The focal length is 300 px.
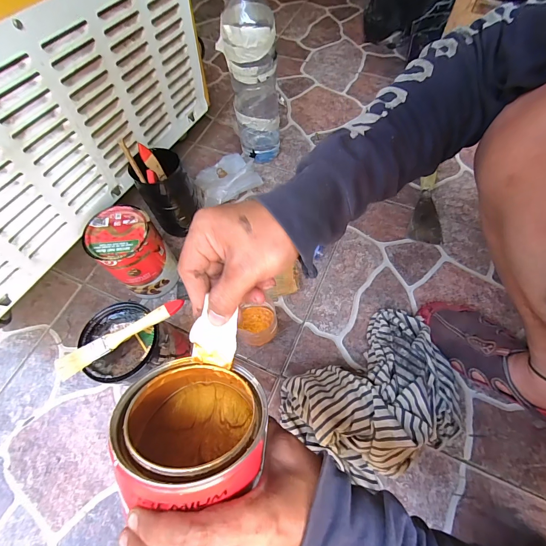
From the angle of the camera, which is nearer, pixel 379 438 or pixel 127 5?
pixel 379 438

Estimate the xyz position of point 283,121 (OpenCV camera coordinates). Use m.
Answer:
(0.027, -0.372, 0.745)

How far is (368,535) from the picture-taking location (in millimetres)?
196

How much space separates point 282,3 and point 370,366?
122.5 centimetres

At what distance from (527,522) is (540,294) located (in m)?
0.333

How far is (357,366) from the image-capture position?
1.555 ft

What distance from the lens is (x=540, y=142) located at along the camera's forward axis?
8.30 inches

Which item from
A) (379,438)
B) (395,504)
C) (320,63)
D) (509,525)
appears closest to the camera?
(395,504)

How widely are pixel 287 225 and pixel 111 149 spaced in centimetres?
42.4

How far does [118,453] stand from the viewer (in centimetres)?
18.6

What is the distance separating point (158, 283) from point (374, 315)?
1.216 ft

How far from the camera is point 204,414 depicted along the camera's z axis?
0.265 m

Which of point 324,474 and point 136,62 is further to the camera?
point 136,62

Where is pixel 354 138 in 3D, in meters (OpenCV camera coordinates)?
(0.060, -0.100, 0.226)

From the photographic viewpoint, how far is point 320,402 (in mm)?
387

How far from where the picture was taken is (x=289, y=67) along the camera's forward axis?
85.6cm

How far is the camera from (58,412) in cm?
48.0

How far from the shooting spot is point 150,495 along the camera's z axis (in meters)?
0.177

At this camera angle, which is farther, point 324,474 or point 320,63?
point 320,63

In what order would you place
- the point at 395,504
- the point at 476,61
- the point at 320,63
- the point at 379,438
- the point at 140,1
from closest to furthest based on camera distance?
the point at 395,504
the point at 476,61
the point at 379,438
the point at 140,1
the point at 320,63

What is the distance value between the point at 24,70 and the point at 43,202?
0.159 metres

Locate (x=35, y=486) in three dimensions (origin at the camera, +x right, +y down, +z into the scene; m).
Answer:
(-0.344, 0.309, 0.440)

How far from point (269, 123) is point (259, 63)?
0.366 ft
